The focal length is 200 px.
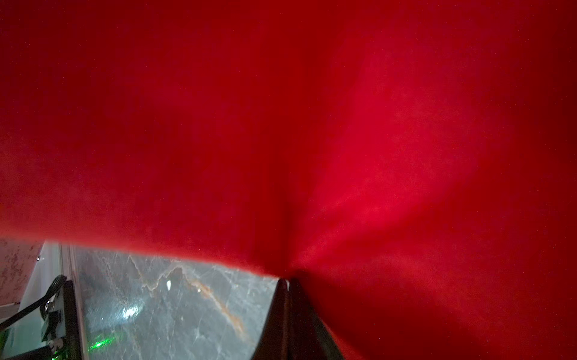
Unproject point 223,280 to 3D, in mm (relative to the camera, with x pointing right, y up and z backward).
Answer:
(-37, -61, -125)

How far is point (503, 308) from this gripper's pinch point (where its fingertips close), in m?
0.075

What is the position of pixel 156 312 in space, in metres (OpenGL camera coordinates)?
(-0.101, -0.102, -0.159)

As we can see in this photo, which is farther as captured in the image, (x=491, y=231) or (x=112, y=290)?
(x=112, y=290)

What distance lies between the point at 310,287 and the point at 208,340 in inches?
3.25

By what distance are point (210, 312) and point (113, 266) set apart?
167 mm

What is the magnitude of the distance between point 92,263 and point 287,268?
0.971 ft

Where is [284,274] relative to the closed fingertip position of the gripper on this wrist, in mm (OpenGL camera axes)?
(1, 5, -4)

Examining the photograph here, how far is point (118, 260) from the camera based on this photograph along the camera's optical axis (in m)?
0.214

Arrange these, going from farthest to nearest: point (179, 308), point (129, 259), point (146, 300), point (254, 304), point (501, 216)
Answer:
point (129, 259) > point (146, 300) > point (179, 308) > point (254, 304) > point (501, 216)

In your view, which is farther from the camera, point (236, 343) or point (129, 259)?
point (129, 259)

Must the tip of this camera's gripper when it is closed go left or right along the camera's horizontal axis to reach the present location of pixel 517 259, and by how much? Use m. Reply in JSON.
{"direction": "right", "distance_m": 0.068}

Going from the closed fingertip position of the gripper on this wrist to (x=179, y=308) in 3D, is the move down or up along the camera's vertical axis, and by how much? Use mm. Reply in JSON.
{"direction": "down", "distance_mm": 39}

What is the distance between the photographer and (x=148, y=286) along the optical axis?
0.173m

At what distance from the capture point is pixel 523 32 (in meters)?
0.062

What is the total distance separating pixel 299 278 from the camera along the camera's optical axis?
0.093m

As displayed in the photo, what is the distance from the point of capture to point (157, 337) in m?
0.153

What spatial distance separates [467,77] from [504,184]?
3.5 cm

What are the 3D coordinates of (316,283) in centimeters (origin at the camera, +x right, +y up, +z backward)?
(1.4, -4.4, -8.8)

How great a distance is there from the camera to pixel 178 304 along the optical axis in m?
0.146

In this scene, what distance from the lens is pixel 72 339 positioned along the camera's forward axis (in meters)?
0.235

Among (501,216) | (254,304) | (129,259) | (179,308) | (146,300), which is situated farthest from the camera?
(129,259)

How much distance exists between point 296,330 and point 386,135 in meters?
0.074

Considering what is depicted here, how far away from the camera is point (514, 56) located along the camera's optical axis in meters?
0.063

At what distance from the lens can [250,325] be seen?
0.357ft

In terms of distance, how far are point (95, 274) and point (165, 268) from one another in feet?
0.530

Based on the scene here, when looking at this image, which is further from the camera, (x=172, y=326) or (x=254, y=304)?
(x=172, y=326)
